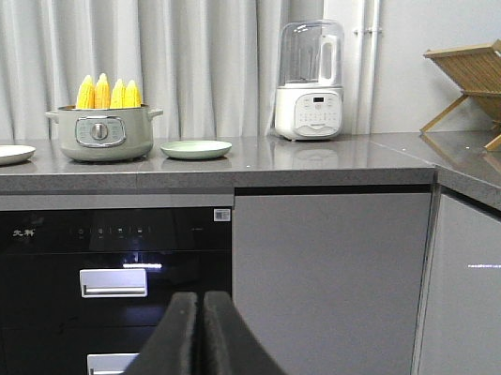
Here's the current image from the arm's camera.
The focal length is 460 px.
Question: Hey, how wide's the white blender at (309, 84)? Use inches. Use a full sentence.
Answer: The breadth of the white blender at (309, 84) is about 8.3 inches.

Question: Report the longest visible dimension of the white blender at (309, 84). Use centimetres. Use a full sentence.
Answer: The object referred to as the white blender at (309, 84) is roughly 36.3 centimetres long.

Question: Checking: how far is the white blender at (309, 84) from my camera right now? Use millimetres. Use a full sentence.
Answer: The white blender at (309, 84) appears at a camera distance of 1461 millimetres.

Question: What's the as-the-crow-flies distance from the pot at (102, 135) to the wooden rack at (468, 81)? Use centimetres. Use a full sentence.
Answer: From the pot at (102, 135) to the wooden rack at (468, 81) it is 114.1 centimetres.

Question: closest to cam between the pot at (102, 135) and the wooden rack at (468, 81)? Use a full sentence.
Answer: In the depth comparison of the pot at (102, 135) and the wooden rack at (468, 81), the closer one is the pot.

